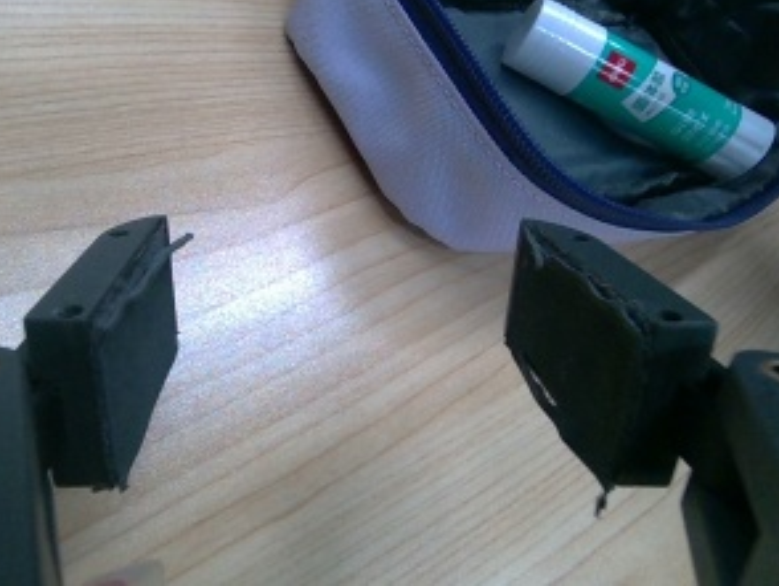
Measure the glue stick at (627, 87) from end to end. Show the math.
Physical span ~ 9.9 cm
Edge pixels: (519, 26), (759, 161)
Apparent span = sqrt((759 - 519)**2 + (161 - 26)**2) = 275 px
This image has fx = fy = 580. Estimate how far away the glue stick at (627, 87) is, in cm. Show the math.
Distance = focal length * physical span / apparent span = 580 * 9.9 / 275 = 20.9 cm
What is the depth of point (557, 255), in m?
0.088
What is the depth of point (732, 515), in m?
0.065
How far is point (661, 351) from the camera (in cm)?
6.9
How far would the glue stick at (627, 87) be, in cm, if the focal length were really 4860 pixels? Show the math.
Distance = focal length * physical span / apparent span = 4860 * 9.9 / 275 = 175.0 cm
